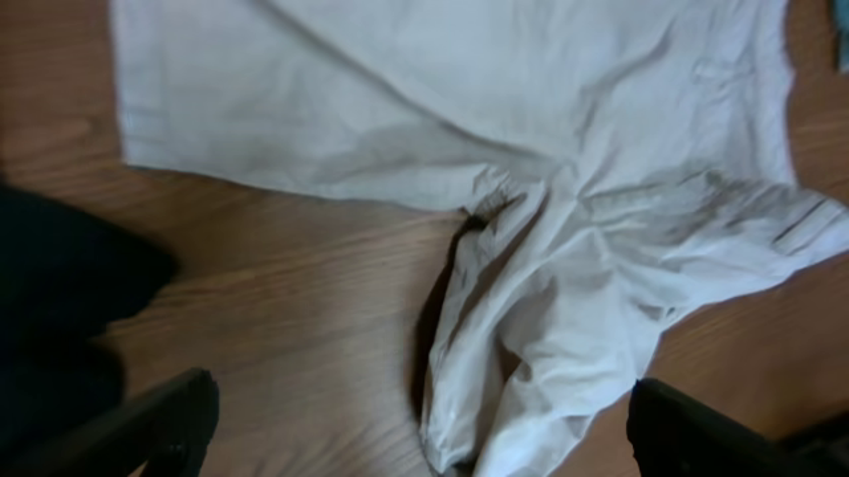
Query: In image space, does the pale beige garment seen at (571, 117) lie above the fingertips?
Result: Yes.
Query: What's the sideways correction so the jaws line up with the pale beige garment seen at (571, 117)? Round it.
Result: 12 cm right, approximately.
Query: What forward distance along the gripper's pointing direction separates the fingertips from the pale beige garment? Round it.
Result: 30 cm from the fingertips.
